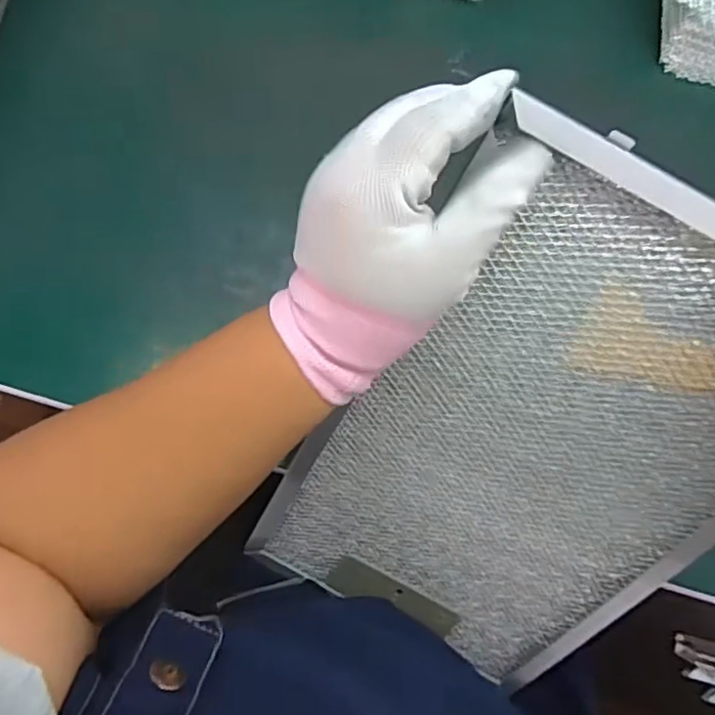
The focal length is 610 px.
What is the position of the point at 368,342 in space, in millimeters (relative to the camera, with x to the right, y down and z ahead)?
(4, -8, 259)

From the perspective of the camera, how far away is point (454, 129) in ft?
0.747

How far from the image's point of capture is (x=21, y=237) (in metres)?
0.415

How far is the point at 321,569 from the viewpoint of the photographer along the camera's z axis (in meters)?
0.443

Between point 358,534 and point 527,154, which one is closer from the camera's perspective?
point 527,154

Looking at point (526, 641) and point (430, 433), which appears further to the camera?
point (526, 641)

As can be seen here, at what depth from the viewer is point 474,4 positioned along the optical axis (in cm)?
53.7

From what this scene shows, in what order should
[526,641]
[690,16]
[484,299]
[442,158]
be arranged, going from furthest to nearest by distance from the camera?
1. [690,16]
2. [526,641]
3. [484,299]
4. [442,158]

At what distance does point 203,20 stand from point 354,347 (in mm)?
413

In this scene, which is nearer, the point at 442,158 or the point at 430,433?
the point at 442,158

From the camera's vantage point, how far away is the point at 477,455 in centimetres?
35.9

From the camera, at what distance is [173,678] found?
0.231m

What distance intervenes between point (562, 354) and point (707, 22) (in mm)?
393

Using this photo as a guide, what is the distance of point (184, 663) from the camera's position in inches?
9.31

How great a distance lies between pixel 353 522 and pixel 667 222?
0.840 feet

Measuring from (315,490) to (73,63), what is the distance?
1.291ft

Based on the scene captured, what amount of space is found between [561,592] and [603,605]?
2.3cm

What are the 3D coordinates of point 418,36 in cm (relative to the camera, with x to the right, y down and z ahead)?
(5.5, -29.2, 53.1)

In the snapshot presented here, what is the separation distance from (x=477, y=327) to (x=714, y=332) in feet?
0.321

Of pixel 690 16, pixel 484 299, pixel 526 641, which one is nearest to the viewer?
pixel 484 299

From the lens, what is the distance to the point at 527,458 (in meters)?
0.351

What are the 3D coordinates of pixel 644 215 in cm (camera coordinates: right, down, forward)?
(11.6, -6.0, 25.9)

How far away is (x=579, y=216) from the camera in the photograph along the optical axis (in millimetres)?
265
